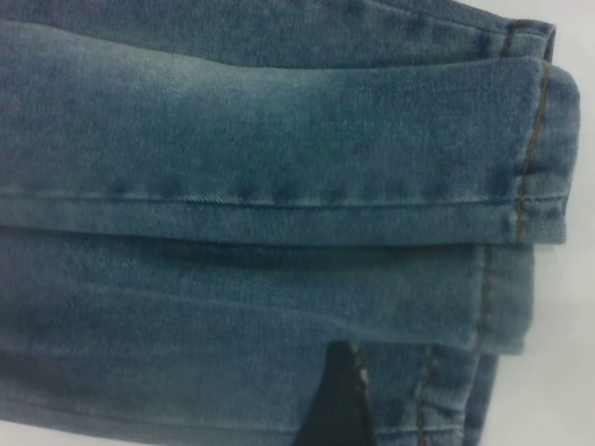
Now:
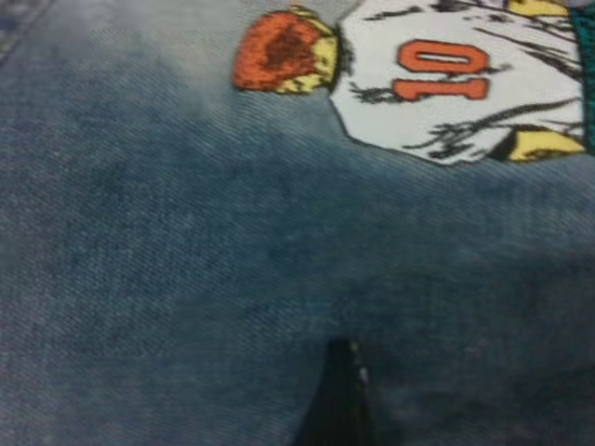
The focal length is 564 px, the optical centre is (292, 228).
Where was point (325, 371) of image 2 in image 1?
on the gripper
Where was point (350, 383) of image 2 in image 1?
on the gripper
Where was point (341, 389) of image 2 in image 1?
on the gripper
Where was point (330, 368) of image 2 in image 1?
on the gripper
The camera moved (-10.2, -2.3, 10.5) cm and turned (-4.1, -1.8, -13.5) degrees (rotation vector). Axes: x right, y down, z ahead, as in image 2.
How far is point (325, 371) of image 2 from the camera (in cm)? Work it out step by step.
Match in image 1: it moves with the camera, so can't triangulate
Depth by eye ≈ 11.0 cm
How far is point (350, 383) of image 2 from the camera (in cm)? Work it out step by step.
Match in image 1: it moves with the camera, so can't triangulate
Depth by eye ≈ 10.4 cm
